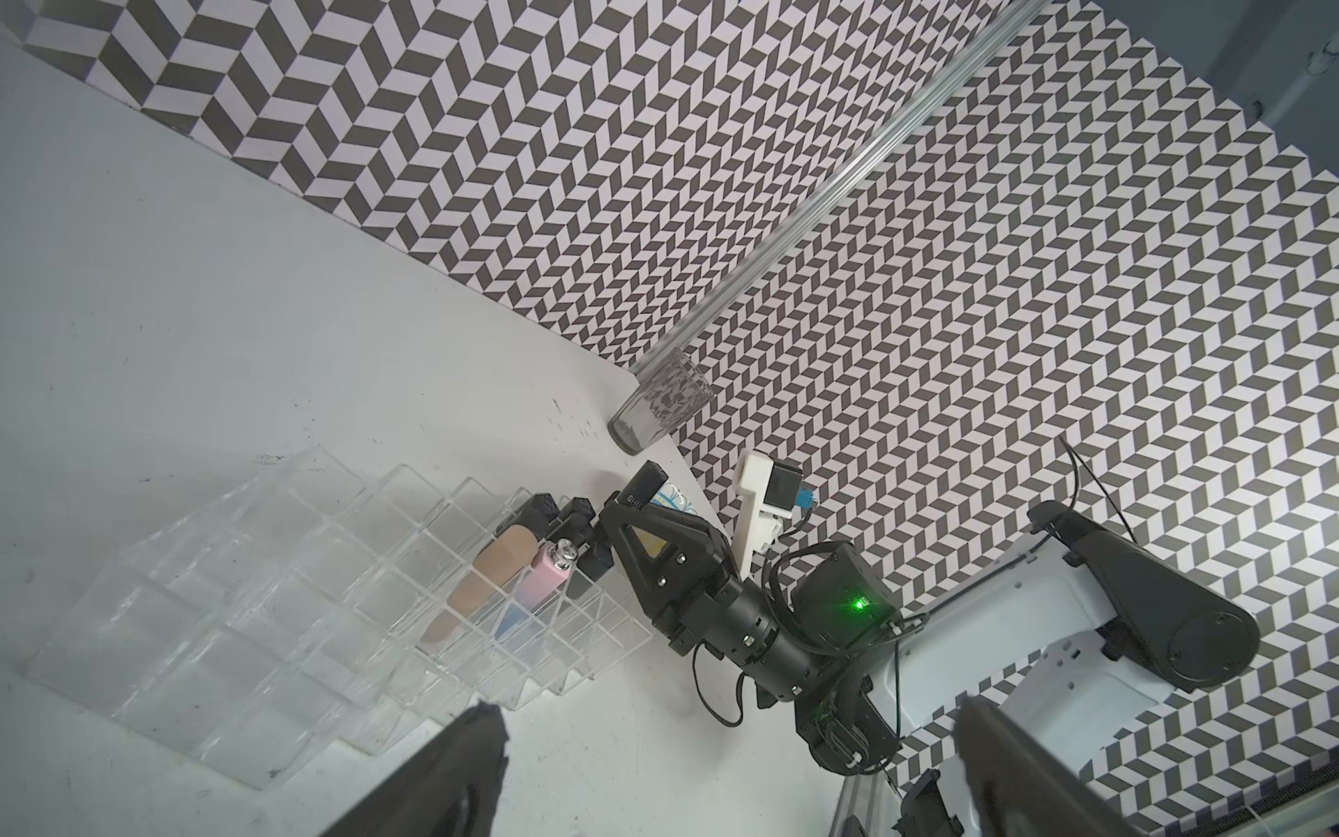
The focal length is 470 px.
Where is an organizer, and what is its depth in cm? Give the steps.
Pixel: (262, 577)
Endpoints: (281, 467), (372, 753)
Size in the image = √((372 - 281)² + (753 - 467)²) = 300 px
Real size ≈ 16.0 cm
Depth = focal length × real size / size in the image = 470 × 16.0 / 300 = 25.1 cm
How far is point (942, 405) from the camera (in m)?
0.75
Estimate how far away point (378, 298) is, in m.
0.44
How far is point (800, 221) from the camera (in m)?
0.84
